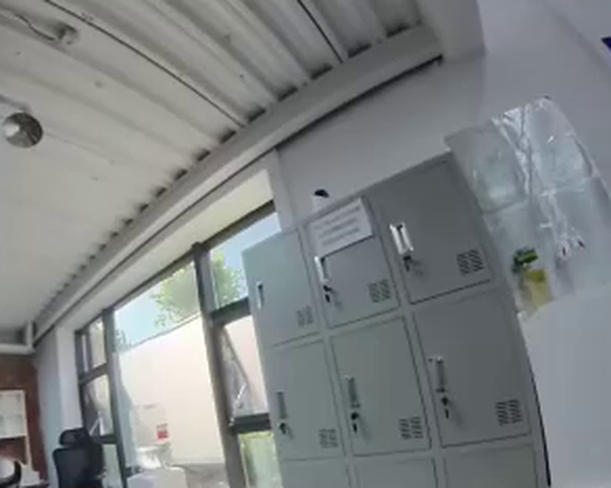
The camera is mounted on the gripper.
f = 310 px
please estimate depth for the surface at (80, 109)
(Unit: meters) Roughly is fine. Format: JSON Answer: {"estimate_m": 1.6}
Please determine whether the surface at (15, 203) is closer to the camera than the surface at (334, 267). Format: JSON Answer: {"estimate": false}
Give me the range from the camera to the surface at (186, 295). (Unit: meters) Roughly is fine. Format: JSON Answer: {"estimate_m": 2.6}
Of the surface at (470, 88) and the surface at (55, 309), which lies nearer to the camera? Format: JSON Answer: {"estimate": "surface at (470, 88)"}
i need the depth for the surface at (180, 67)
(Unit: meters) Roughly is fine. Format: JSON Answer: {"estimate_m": 1.6}
